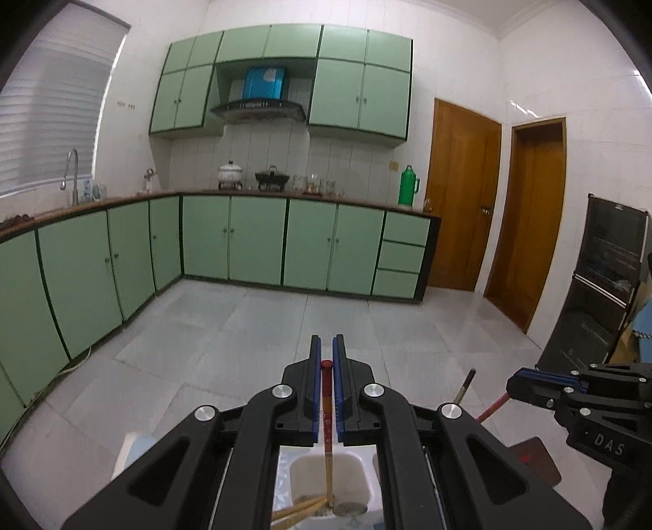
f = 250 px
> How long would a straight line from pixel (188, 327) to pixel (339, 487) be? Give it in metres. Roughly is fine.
1.47 m
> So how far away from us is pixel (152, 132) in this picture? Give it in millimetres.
1626 mm
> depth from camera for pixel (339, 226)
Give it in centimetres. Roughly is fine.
185 cm
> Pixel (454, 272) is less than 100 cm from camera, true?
no
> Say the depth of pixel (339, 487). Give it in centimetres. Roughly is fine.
17 cm
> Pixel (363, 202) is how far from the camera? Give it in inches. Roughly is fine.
72 in
